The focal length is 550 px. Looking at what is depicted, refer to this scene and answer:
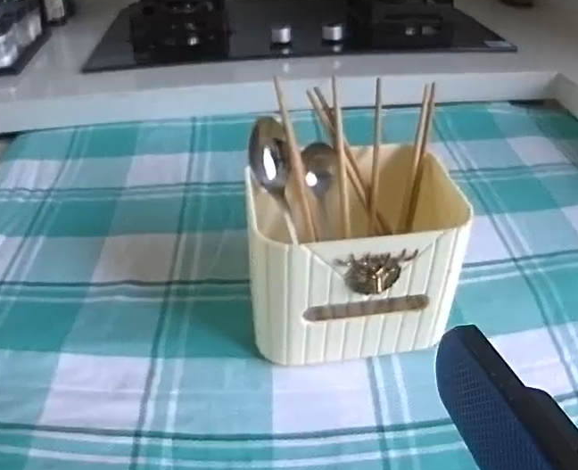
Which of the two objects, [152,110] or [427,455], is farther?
[152,110]

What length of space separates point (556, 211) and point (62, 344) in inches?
21.52

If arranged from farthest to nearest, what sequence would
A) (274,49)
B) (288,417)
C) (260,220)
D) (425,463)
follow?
(274,49), (260,220), (288,417), (425,463)

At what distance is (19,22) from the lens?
87.0 cm

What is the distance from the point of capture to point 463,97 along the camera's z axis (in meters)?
0.814

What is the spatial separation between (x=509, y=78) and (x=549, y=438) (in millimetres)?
837

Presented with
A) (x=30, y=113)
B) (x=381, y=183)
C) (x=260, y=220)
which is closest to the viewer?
(x=260, y=220)

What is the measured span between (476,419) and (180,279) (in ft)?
1.455

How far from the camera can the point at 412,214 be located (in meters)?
0.456

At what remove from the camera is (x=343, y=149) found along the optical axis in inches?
18.02

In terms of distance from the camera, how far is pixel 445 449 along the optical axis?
0.371m

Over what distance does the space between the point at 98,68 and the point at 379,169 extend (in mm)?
562

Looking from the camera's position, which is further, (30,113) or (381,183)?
(30,113)

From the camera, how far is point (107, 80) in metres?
0.789

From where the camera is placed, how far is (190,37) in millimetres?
929

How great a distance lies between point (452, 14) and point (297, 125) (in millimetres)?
535

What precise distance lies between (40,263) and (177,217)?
15.9 centimetres

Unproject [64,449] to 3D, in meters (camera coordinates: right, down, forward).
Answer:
(-0.158, 0.163, 0.361)

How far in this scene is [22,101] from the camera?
2.426 feet

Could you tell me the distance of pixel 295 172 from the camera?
0.453m

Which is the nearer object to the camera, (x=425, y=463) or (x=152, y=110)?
(x=425, y=463)

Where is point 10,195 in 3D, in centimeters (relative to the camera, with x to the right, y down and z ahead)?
(-35.1, -4.4, 63.3)

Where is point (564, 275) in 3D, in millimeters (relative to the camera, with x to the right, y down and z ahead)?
(281, 47, 511)
